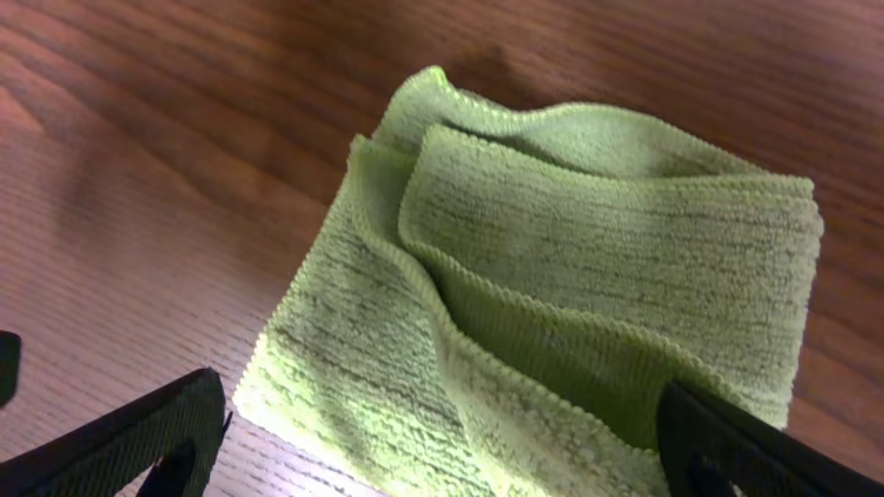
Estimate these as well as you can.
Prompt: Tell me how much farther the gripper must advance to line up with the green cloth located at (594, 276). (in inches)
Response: 2.1 inches.

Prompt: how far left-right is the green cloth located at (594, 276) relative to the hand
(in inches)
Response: Right 1.9 inches.

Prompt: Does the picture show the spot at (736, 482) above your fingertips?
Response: No.

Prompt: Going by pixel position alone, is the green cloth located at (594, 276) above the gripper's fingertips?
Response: Yes.

